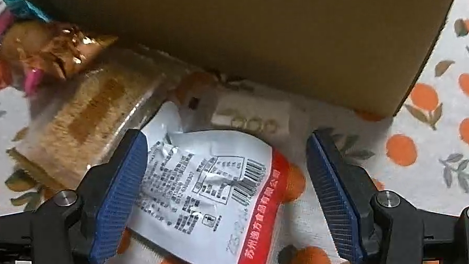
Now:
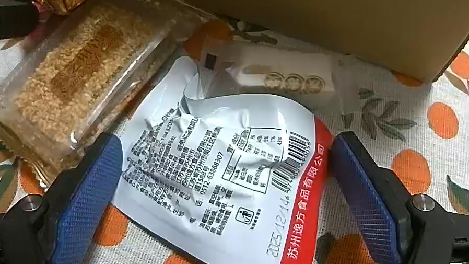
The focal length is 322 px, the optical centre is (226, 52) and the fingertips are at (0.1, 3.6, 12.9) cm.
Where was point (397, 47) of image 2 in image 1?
[355, 88]
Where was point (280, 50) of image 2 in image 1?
[250, 96]
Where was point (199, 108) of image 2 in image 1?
[178, 140]
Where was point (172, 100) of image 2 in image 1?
[158, 135]
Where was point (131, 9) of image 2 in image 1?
[130, 65]
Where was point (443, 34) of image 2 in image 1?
[395, 74]
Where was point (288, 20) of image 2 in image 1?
[261, 71]
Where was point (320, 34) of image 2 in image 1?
[289, 81]
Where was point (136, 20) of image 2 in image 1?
[135, 74]
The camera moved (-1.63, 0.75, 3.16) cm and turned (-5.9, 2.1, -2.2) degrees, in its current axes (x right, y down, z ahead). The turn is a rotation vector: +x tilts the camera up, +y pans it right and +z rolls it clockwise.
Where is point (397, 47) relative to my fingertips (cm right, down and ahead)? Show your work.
Match in image 1: (355, 88)
Lens distortion: too large to triangulate
Estimated depth ≈ 13.0 cm
Right of the camera ≈ 7.7 cm
Down from the camera ≈ -0.2 cm
Offset = (right, down, depth) - fingertips = (7.7, -0.2, 13.0) - (0.1, 3.6, 12.9) = (7.6, -3.8, 0.1) cm
Is that point where the fingertips would close? no
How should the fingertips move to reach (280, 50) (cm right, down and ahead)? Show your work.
Match in image 1: (250, 96)
Lens distortion: small
With the camera's turn undone = (250, 96) rotated by (5.9, -2.1, 2.2) degrees = (237, 63)
Parallax in x = 237 - 280 = -43 px
Pixels from centre = 237 - 226 = 11 px
Depth = (focal length * move right - pixels from centre * move ahead) / parallax = (322 * (-1.63) - 11 * 3.16) / (-43) = (-524.86 - 34.76) / (-43) = -559.62 / (-43) = 13.0 cm
Right of the camera = (x - centre x) * depth / focal length = (280 - 226) * 13.0 / 322 = 2.2 cm
Down from the camera = (y - centre y) * depth / focal length = (50 - 52) * 13.0 / 322 = -0.1 cm
Offset = (right, down, depth) - fingertips = (2.2, -0.1, 13.0) - (0.1, 3.6, 12.9) = (2.1, -3.7, 0.1) cm
Is that point where the fingertips would close? no
